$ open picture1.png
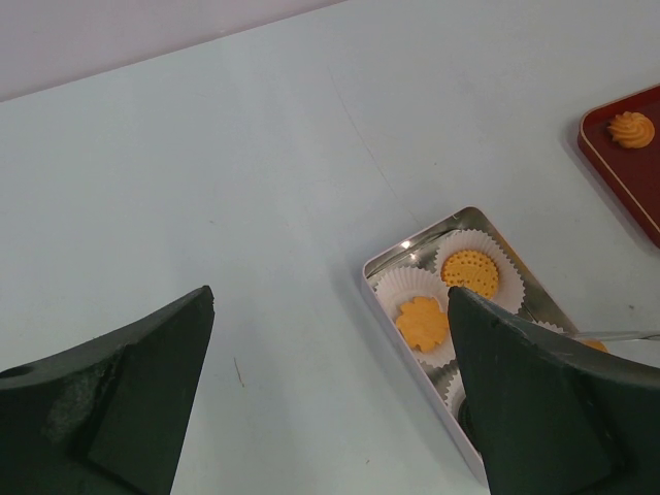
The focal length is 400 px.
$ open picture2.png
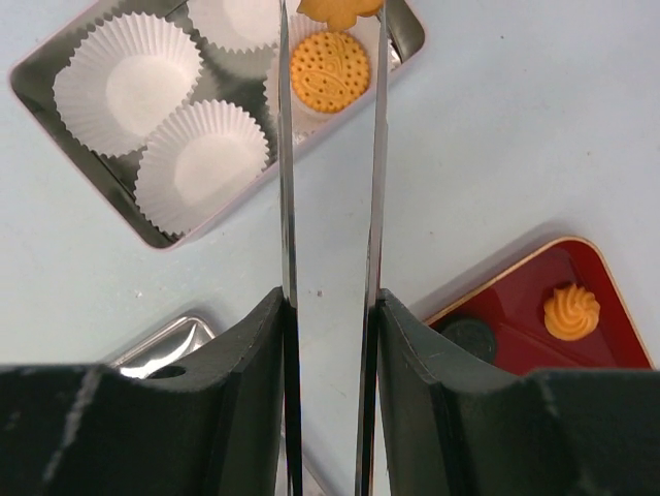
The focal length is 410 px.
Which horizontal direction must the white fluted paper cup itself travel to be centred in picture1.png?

left

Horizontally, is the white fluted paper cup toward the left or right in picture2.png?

left

